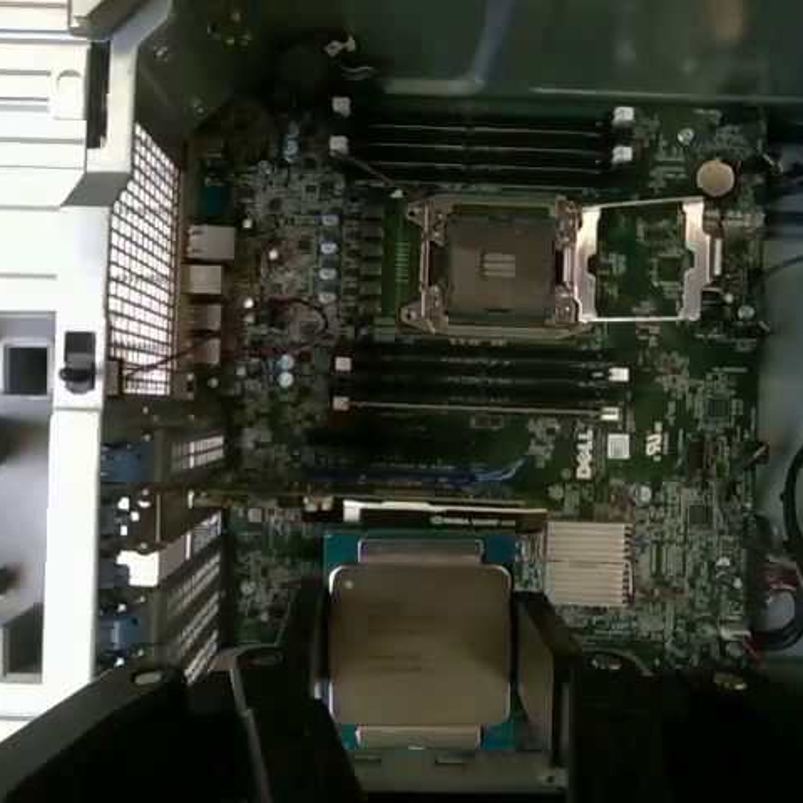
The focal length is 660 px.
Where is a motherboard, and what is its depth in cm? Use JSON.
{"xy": [496, 325], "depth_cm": 35.5}
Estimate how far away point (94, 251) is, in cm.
20.9
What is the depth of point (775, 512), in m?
0.366
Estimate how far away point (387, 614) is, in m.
0.156
